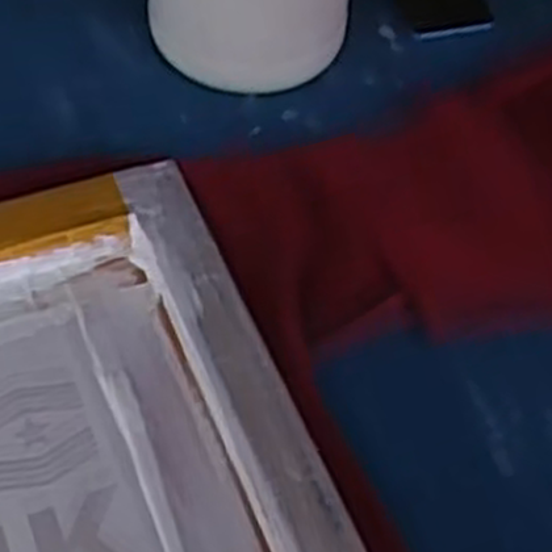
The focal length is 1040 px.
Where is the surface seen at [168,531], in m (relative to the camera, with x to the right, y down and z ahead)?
(-0.060, 0.142, 0.575)

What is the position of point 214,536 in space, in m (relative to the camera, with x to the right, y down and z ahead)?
(-0.034, 0.146, 0.577)

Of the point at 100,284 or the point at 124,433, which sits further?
the point at 100,284

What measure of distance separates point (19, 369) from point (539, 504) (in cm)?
32.6

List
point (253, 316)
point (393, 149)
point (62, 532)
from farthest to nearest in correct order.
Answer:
point (393, 149), point (253, 316), point (62, 532)

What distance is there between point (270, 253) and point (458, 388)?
149 mm

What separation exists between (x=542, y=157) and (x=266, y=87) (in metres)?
0.216

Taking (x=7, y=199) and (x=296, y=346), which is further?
(x=7, y=199)

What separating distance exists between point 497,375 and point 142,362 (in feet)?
0.740

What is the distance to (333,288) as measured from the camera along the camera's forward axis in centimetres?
67.7

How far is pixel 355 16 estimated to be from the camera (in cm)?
87.8

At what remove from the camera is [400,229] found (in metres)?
0.707

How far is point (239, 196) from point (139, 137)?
0.106 m

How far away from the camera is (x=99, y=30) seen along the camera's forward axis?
850 millimetres

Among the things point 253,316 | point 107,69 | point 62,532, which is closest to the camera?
point 62,532

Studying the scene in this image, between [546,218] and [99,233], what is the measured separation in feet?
1.003

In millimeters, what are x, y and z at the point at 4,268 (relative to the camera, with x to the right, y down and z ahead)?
(-178, -4, 689)

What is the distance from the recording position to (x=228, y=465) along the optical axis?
60.5 cm

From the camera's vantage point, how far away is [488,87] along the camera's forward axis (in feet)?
2.632

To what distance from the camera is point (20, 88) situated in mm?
804

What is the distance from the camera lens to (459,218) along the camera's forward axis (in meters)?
0.721

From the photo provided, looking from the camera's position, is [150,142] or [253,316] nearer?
[253,316]

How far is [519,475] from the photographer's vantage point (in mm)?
616
